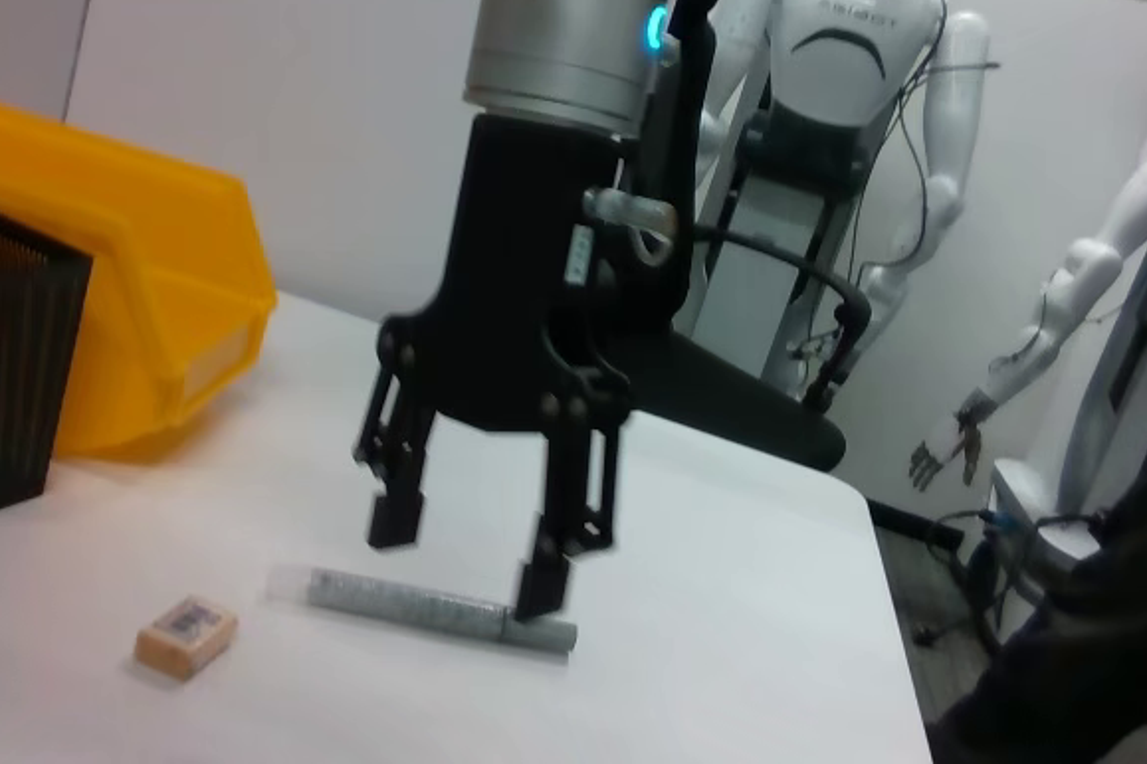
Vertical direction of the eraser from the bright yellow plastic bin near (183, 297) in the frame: down
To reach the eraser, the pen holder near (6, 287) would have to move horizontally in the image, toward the right.
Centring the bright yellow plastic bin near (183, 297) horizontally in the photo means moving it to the right.
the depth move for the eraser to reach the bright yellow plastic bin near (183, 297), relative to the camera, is farther
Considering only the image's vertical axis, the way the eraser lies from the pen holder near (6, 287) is down.
